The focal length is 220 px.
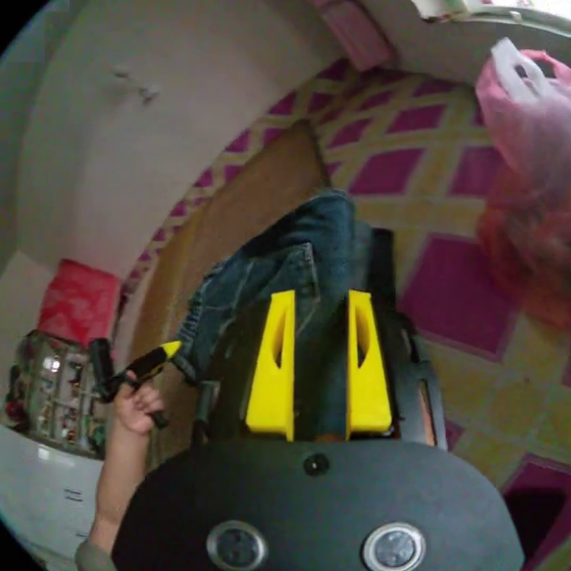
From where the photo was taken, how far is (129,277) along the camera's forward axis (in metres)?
2.84

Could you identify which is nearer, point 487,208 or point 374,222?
point 487,208

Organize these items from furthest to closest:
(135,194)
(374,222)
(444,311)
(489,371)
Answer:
(135,194) → (374,222) → (444,311) → (489,371)

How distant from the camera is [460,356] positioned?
27.0 centimetres

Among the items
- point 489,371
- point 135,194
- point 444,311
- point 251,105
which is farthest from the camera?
point 135,194

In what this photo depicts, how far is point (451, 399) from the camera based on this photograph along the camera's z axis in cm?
25.4

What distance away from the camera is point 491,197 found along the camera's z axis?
313mm

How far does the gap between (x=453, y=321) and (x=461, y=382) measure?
105 millimetres

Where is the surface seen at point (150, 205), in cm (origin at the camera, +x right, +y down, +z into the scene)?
(-141.5, -81.6, 202.4)

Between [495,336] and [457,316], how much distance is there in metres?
0.07

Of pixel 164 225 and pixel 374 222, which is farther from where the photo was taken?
pixel 164 225

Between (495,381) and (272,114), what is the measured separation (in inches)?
76.77

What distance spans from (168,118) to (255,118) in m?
0.72

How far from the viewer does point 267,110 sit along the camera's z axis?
4.634ft

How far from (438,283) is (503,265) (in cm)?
12.6

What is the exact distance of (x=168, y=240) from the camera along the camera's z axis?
2.40 metres

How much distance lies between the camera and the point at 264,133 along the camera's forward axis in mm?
1557

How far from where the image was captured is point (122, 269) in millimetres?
2704

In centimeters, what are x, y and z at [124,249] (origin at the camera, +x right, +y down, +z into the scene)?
(-206.7, -46.0, 243.7)

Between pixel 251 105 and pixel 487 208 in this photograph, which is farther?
pixel 251 105

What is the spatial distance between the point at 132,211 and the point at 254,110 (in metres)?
1.61

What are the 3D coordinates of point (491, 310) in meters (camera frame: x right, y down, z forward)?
(0.332, 0.039, 0.259)

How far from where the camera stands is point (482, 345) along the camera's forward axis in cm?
25.1
